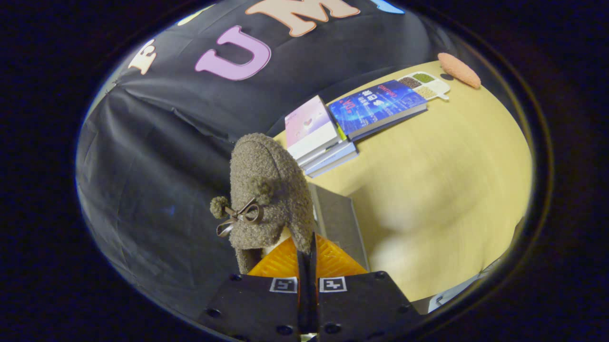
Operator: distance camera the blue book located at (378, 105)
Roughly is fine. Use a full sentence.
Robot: The z-distance from the camera to the blue book located at (378, 105) is 37 cm.
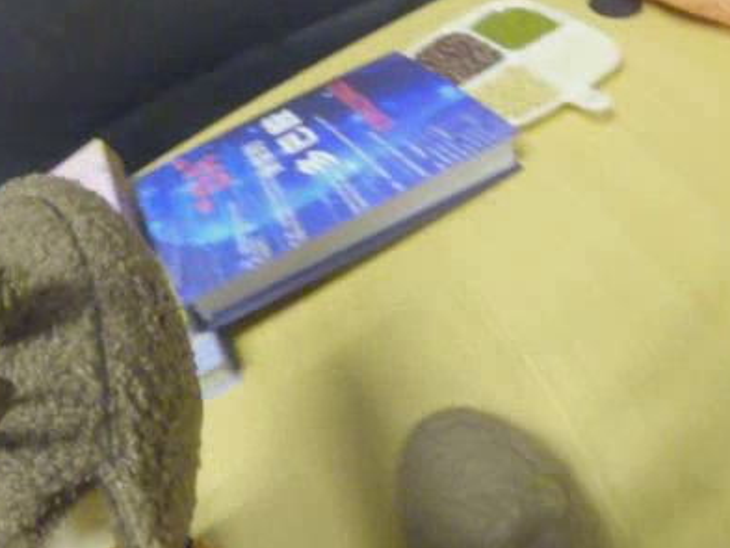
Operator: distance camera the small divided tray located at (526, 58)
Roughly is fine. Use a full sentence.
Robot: The z-distance from the camera to the small divided tray located at (526, 58) is 52 cm.
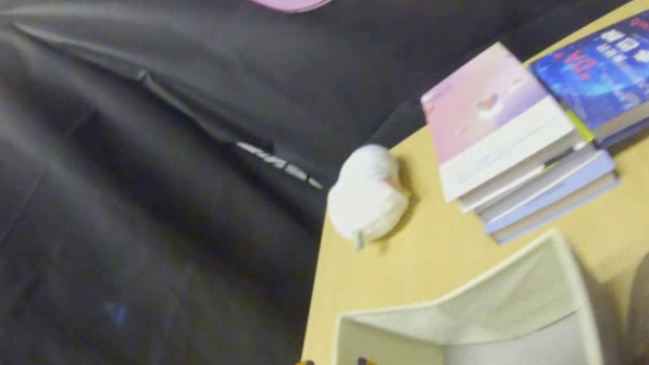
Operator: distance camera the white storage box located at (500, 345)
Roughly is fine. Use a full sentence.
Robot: The z-distance from the camera to the white storage box located at (500, 345) is 29 cm.
